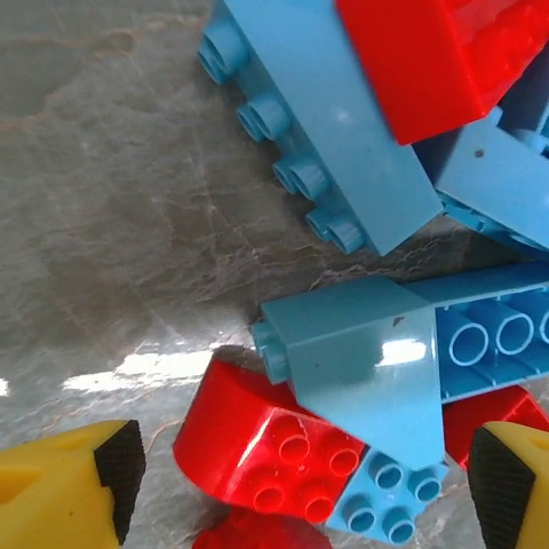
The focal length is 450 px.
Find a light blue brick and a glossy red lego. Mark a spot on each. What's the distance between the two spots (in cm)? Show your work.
Light blue brick: at (350, 343), depth: about 10.7 cm
Glossy red lego: at (254, 451), depth: about 12.2 cm
Gap in the image plane: about 4.0 cm
Depth gap = 12.2 - 10.7 = 1.5 cm
Distance = sqrt(gap in the image plane^2 + depth gap^2) = sqrt(4.0^2 + 1.5^2) = 4.3 cm
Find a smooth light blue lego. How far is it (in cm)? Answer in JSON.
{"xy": [285, 50], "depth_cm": 8.6}
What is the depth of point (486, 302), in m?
0.134
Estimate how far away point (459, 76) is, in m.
0.082
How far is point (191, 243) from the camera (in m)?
0.121
